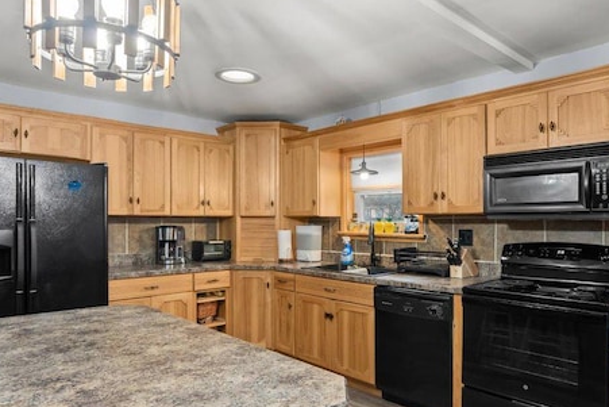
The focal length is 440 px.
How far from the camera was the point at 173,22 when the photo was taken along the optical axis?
1.60 meters

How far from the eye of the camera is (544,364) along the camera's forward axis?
7.38 feet

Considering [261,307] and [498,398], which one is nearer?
[498,398]

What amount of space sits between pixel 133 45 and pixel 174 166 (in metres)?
2.90

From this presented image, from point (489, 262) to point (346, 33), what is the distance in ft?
6.17

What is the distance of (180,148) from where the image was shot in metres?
4.26

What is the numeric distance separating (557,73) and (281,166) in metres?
2.52

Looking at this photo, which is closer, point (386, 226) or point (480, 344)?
point (480, 344)

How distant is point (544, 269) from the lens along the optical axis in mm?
2745

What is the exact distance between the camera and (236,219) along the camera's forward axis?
447 centimetres

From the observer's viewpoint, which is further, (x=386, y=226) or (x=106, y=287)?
(x=386, y=226)

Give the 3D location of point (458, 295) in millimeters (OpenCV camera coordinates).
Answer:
(966, 577, 2694)

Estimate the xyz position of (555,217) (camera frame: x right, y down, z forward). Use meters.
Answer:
(1.50, 0.08, 2.57)

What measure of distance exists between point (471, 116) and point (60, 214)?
2936 millimetres

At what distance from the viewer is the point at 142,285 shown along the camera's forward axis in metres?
3.62

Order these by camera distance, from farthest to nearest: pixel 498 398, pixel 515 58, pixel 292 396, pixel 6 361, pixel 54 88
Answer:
pixel 54 88, pixel 515 58, pixel 498 398, pixel 6 361, pixel 292 396

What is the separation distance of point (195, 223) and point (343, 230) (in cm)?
155

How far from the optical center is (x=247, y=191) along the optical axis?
448 cm

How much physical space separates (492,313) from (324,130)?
2289mm

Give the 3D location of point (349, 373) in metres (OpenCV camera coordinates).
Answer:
(0.35, 1.34, 3.37)

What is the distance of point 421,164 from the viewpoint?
10.9 ft

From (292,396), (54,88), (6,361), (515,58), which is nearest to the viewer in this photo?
(292,396)

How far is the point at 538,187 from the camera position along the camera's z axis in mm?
2641
